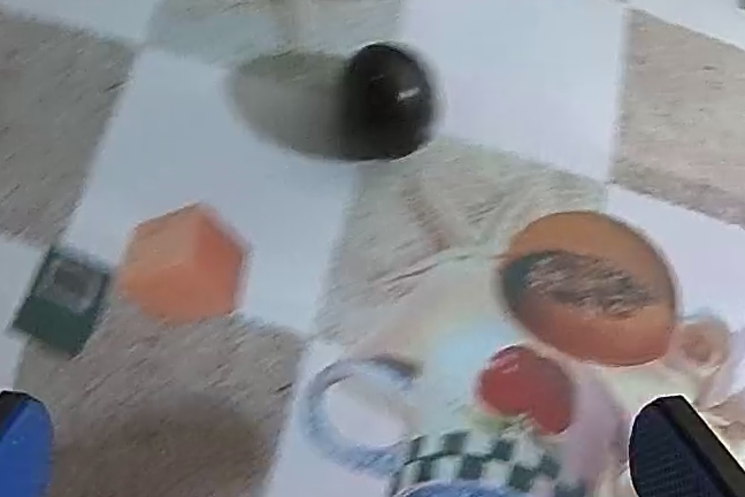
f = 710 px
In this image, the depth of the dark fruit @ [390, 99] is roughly 16.3 centimeters.
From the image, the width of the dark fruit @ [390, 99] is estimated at 2.4 centimeters.
